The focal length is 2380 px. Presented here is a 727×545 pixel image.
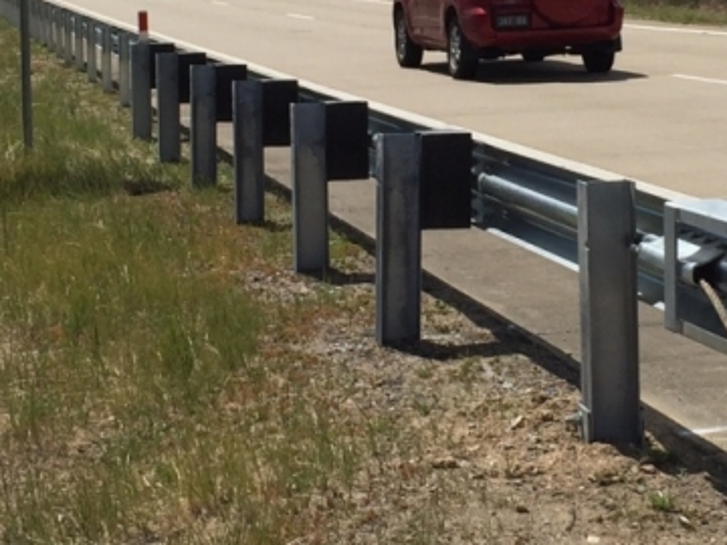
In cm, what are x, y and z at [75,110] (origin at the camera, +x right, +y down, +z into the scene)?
(-248, -140, 2091)

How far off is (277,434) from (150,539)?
3.72 feet

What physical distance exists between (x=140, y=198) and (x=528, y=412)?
6.62m

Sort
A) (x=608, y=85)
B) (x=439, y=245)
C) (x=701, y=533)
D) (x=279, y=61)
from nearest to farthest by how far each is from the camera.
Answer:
(x=701, y=533)
(x=439, y=245)
(x=608, y=85)
(x=279, y=61)

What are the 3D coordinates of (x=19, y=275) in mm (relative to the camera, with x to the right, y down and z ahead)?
(-1476, 14, 10407)

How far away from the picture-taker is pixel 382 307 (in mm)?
8679

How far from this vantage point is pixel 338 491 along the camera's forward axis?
6.50 m

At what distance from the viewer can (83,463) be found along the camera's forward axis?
704 cm

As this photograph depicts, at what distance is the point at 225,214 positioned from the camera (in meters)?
12.8

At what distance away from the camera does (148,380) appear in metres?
8.07

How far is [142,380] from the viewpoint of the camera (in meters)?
8.08

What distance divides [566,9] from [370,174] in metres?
14.9

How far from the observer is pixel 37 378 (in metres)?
8.22

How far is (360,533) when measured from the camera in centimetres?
611

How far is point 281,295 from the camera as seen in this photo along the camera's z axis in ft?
33.1

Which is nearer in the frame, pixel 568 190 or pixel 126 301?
pixel 568 190

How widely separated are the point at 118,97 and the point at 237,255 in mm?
11706

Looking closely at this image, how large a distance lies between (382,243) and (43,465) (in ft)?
6.49

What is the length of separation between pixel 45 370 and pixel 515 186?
1.75m

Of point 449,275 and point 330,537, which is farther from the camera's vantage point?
point 449,275

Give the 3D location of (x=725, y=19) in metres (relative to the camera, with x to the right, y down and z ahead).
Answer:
(5.46, -3.83, 35.73)

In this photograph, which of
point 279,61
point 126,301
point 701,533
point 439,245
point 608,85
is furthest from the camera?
point 279,61

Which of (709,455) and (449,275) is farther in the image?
(449,275)
